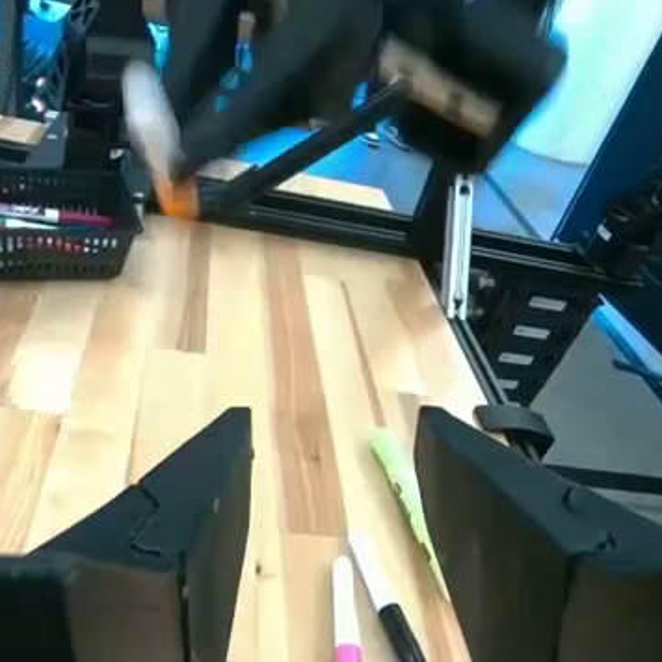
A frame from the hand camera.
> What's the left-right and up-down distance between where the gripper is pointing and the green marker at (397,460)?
2.5 inches to the right and 6.2 inches down should do it.
